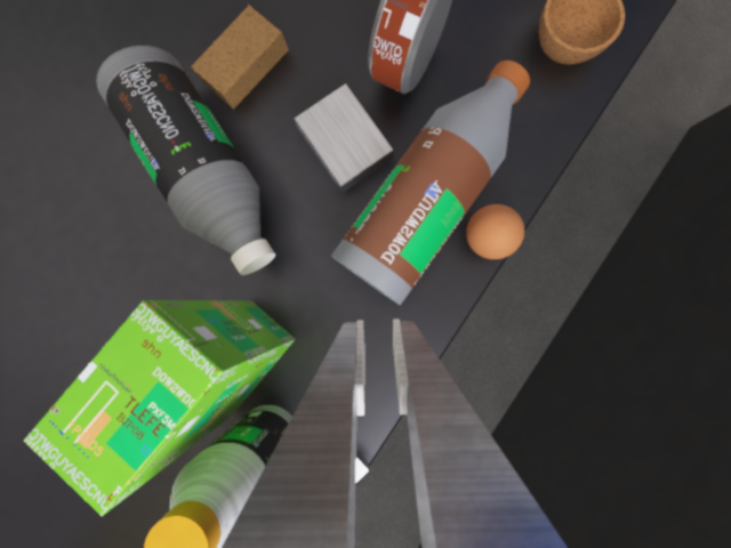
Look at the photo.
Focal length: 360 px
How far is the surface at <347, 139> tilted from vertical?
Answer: 90 deg
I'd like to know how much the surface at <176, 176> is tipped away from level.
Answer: 15 deg
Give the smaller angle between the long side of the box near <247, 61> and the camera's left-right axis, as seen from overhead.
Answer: 48 deg
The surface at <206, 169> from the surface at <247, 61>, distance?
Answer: 115 millimeters
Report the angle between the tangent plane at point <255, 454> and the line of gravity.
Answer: 0 deg
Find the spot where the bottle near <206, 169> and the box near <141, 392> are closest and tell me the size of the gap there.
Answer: 20 millimeters
